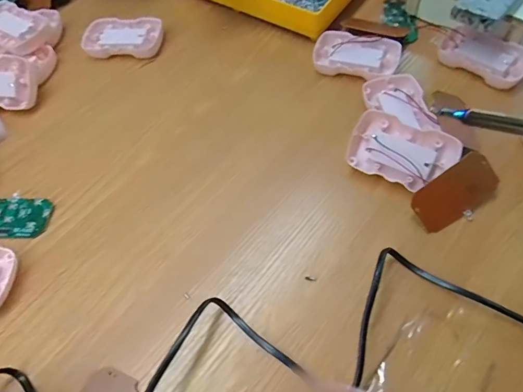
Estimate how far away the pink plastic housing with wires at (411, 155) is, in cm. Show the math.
Edges: (357, 122), (457, 162)
Actual span ≈ 9.4 cm
Apparent span = √((457 - 357)² + (162 - 122)²) = 108 px
Focal length ≈ 370 px
Depth = focal length · actual span / apparent span = 370 · 9.4 / 108 = 32.2 cm
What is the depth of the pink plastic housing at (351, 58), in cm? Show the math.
Edges: (312, 50), (399, 60)
Actual span ≈ 9.3 cm
Apparent span = √((399 - 312)² + (60 - 50)²) = 88 px
Depth = focal length · actual span / apparent span = 370 · 9.3 / 88 = 39.1 cm
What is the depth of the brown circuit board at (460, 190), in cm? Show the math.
Edges: (421, 223), (489, 162)
Actual span ≈ 7.5 cm
Apparent span = √((489 - 421)² + (223 - 162)²) = 91 px
Depth = focal length · actual span / apparent span = 370 · 7.5 / 91 = 30.5 cm
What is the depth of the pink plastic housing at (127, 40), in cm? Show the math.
Edges: (81, 38), (163, 38)
Actual span ≈ 9.6 cm
Apparent span = 163 - 81 = 82 px
Depth = focal length · actual span / apparent span = 370 · 9.6 / 82 = 43.3 cm
